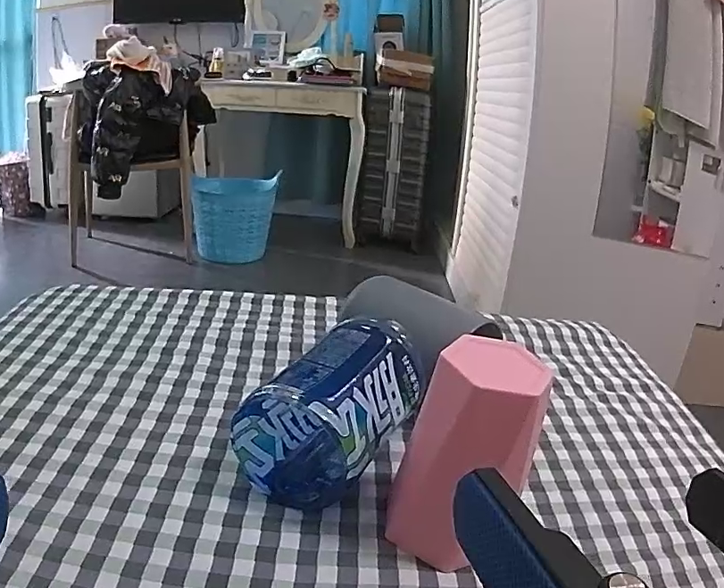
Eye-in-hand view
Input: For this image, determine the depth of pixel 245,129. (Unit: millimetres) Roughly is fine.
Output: 2652 mm
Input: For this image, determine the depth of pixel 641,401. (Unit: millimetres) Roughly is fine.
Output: 406 mm
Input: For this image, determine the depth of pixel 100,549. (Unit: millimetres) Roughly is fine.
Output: 208 mm
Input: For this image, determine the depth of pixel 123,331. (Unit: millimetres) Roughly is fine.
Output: 406 mm
